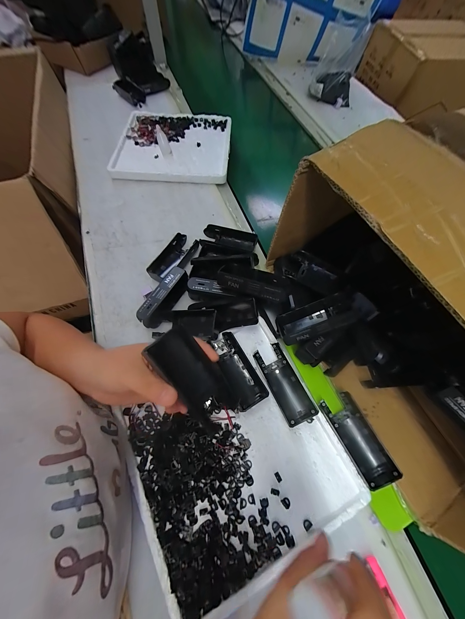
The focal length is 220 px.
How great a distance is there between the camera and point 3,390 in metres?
0.181

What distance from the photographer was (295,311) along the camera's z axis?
332 mm

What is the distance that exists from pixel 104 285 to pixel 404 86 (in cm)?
130.6

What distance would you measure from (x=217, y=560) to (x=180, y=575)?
41 mm

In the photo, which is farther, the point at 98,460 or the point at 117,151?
the point at 117,151

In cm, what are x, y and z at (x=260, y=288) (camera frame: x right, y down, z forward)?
(4.0, -3.0, 31.1)

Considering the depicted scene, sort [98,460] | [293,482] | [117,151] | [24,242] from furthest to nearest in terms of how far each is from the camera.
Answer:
[117,151] → [24,242] → [293,482] → [98,460]

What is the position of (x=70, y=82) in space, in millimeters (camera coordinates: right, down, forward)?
(-503, -705, 673)

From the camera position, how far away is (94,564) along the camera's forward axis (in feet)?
0.551

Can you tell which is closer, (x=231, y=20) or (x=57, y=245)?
(x=57, y=245)

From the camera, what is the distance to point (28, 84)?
0.636 meters

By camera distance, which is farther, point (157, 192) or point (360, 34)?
point (360, 34)

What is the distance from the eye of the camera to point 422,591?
0.809 feet

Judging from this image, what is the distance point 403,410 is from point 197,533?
31.9 cm

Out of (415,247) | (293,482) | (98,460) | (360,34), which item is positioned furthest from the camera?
(360,34)

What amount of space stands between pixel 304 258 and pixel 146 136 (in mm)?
534

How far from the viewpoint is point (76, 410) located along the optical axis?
216mm

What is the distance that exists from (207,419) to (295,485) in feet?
0.448

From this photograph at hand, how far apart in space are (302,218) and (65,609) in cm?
42.9

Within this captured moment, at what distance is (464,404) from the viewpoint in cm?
28.0

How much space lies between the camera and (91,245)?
443 mm

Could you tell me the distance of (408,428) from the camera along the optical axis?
30.9 centimetres

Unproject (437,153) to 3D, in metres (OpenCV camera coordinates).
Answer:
(0.190, -0.145, 0.202)
